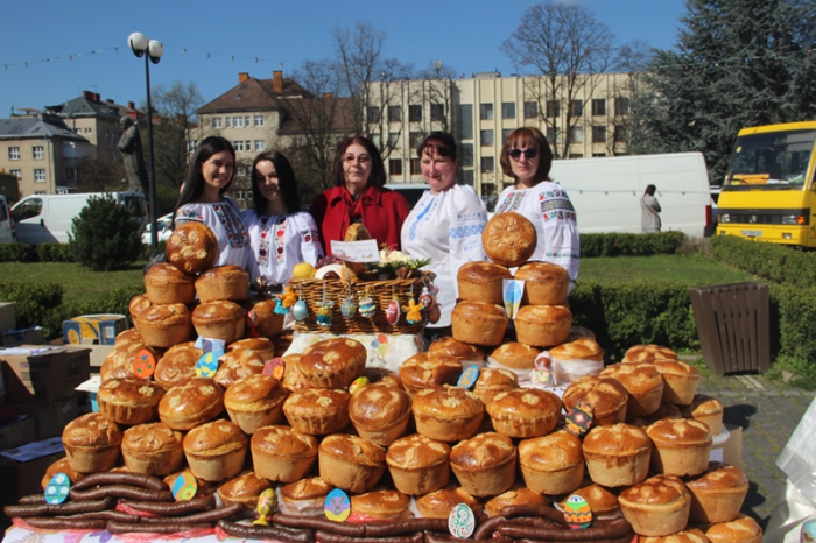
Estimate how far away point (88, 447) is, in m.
2.900
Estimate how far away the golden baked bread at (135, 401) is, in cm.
291.8
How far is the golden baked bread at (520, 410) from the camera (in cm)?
262.9
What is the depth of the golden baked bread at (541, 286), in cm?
315.4
